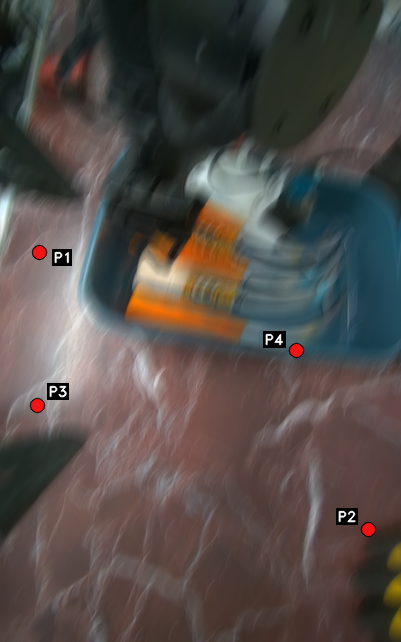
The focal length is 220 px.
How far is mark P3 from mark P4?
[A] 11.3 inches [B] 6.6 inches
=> A
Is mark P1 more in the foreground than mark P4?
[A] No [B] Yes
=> A
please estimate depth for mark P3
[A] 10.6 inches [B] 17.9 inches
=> A
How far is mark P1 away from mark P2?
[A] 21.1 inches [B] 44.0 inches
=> A
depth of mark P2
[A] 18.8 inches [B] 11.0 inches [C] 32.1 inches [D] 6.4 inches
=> B
